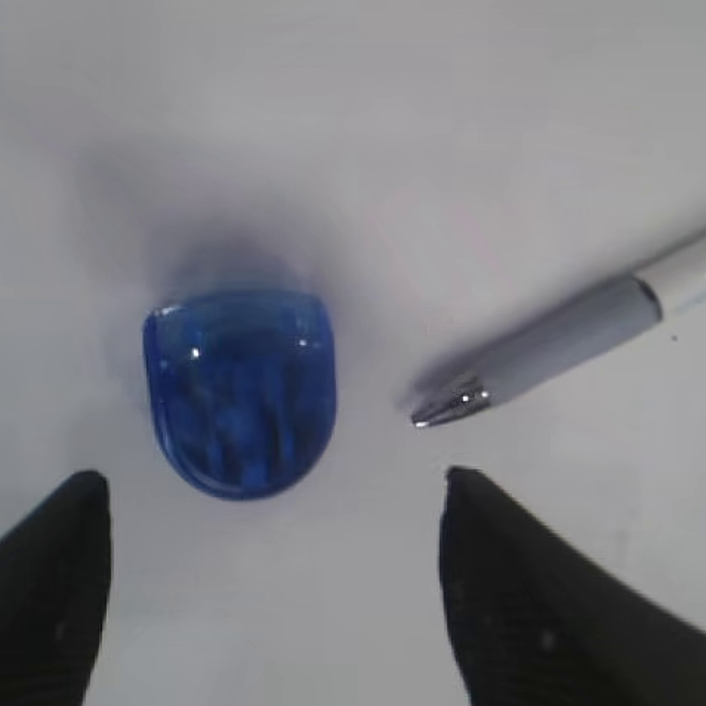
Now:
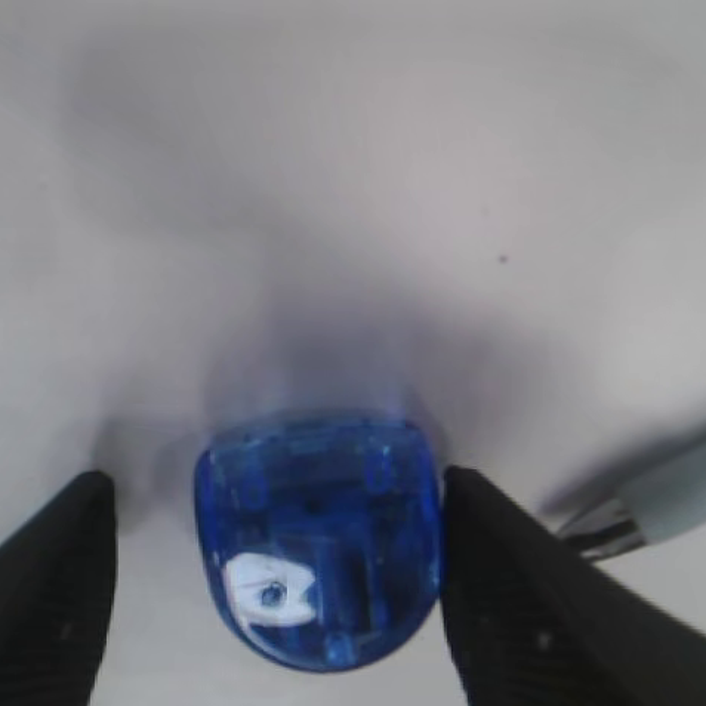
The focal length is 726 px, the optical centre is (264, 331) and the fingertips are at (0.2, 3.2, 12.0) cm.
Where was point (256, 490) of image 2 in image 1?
[193, 338]
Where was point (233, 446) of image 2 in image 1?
[174, 309]
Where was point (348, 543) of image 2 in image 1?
[263, 385]
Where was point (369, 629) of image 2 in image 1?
[278, 458]
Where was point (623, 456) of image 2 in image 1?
[474, 342]
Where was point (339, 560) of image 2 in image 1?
[256, 399]
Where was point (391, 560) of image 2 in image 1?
[298, 400]
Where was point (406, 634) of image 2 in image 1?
[307, 464]
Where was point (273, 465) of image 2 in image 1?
[206, 320]
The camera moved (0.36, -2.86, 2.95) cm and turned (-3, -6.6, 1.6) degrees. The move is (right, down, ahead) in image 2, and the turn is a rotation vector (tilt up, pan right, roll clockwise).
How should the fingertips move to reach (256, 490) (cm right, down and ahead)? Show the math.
Match in image 1: (193, 338)
Lens distortion: small
Corrected for the turn = (193, 338) rotated by (3, 6.6, -1.6) degrees = (277, 301)
Parallax in y = 301 - 490 = -189 px
Pixels from centre = 301 - 331 = -30 px
Depth = (focal length * move down - pixels from centre * move ahead) / parallax = (726 * (-2.86) - (-30) * 2.95) / (-189) = (-2076.36 - (-88.5)) / (-189) = -1987.86 / (-189) = 10.5 cm
Right of the camera = (x - centre x) * depth / focal length = (256 - 264) * 10.5 / 726 = -0.1 cm
Down from the camera = (y - centre y) * depth / focal length = (490 - 331) * 10.5 / 726 = 2.3 cm
Offset = (right, down, depth) - fingertips = (-0.1, 2.3, 10.5) - (0.2, 3.2, 12.0) = (-0.3, -0.9, -1.5) cm
Would closing now pinch that exact spot? maybe
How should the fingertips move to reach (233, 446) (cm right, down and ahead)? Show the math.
Match in image 1: (174, 309)
Lens distortion: small
Corrected for the turn = (174, 309) rotated by (3, 6.6, -1.6) degrees = (257, 272)
Parallax in y = 272 - 446 = -174 px
Pixels from centre = 272 - 331 = -59 px
Depth = (focal length * move down - pixels from centre * move ahead) / parallax = (726 * (-2.86) - (-59) * 2.95) / (-174) = (-2076.36 - (-174.05)) / (-174) = -1902.31 / (-174) = 10.9 cm
Right of the camera = (x - centre x) * depth / focal length = (233 - 264) * 10.9 / 726 = -0.5 cm
Down from the camera = (y - centre y) * depth / focal length = (446 - 331) * 10.9 / 726 = 1.7 cm
Offset = (right, down, depth) - fingertips = (-0.5, 1.7, 10.9) - (0.2, 3.2, 12.0) = (-0.7, -1.5, -1.1) cm
Would closing now pinch that exact spot? maybe
